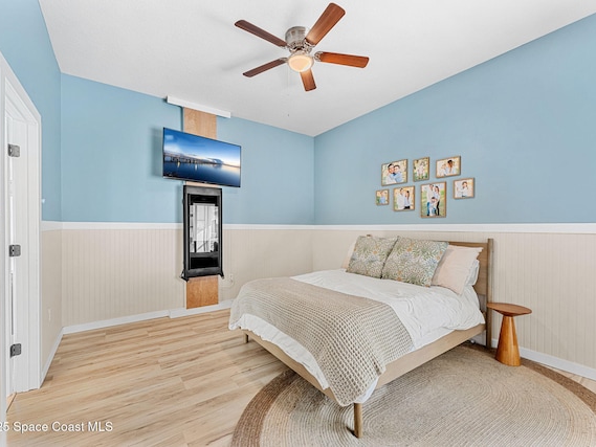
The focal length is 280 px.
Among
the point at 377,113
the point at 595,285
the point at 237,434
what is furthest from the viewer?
the point at 377,113

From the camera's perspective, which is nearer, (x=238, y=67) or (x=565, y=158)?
(x=565, y=158)

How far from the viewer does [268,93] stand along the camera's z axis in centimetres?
345

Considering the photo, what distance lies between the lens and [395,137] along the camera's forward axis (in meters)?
3.62

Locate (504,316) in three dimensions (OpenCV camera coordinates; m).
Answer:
(1.76, 0.79, 2.33)

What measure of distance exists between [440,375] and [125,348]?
2.83 metres

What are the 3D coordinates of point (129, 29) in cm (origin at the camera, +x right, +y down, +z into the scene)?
(-140, -162, 238)

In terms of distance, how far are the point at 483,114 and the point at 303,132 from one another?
2.79 meters

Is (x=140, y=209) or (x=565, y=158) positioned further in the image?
(x=140, y=209)

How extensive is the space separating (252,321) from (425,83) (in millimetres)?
3165

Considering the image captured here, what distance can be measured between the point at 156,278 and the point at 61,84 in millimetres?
2377

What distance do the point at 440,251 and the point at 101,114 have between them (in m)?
3.98

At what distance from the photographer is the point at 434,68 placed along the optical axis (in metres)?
2.87

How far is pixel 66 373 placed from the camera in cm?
227

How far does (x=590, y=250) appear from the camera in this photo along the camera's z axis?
212 centimetres

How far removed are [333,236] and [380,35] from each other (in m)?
2.88

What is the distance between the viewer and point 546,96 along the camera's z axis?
235 cm

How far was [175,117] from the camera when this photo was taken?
372 cm

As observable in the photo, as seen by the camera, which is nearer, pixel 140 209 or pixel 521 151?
pixel 521 151

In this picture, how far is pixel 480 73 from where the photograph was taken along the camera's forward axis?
9.11 feet

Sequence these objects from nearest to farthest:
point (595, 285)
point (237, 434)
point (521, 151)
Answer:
point (237, 434), point (595, 285), point (521, 151)

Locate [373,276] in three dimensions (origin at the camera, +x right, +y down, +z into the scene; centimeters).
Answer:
(81, 57, 297)

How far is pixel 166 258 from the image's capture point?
12.0ft
